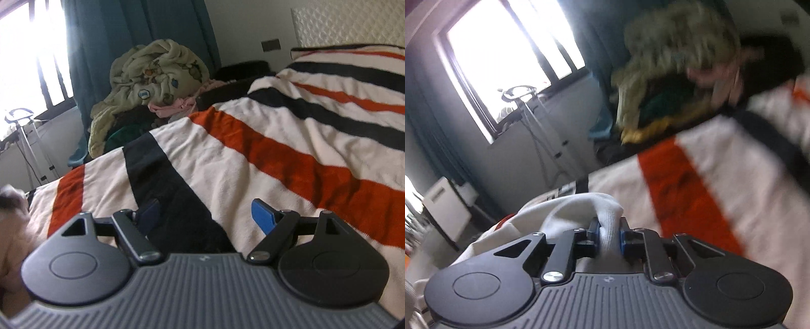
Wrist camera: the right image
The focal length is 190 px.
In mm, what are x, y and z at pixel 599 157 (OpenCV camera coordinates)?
(-51, -96, 1030)

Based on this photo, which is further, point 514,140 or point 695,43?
point 514,140

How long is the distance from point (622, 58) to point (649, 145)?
2.361ft

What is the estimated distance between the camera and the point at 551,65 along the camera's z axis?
1.30m

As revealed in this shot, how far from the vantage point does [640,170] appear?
0.35 m

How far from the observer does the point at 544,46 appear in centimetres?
120.4

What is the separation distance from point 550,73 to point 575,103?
0.38m

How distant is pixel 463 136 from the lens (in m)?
1.31

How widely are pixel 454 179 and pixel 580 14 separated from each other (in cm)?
174.5

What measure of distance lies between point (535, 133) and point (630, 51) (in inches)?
33.79

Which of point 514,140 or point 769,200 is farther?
point 514,140

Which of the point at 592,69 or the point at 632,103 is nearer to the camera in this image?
the point at 632,103

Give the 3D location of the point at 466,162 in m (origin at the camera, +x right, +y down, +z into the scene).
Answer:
(-1.346, -0.120, 1.397)

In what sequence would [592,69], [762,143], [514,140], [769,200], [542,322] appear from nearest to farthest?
1. [542,322]
2. [769,200]
3. [762,143]
4. [592,69]
5. [514,140]

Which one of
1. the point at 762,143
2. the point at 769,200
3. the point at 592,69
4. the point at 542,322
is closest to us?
the point at 542,322

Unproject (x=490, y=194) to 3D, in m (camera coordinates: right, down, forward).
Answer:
(-1.146, 0.186, 1.554)

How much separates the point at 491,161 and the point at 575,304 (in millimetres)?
1740

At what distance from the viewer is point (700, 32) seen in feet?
2.41

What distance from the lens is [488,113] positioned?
138.0cm

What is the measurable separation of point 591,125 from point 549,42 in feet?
2.62

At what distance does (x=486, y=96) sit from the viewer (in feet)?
4.36

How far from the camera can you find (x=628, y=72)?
1.03m

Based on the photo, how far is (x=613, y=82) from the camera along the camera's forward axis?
3.657 feet
